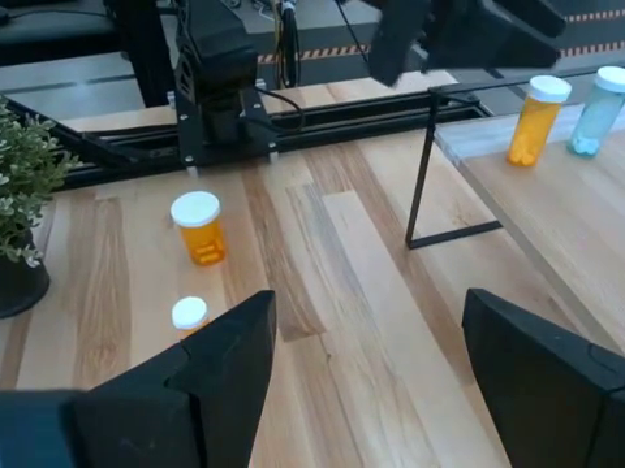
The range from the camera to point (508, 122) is 14 inches.
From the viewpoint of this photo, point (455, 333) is 15 inches away.
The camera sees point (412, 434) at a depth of 13 inches.
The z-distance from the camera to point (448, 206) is 20 inches.
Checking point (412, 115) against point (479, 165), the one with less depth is point (479, 165).
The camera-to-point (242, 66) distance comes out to 19 inches.
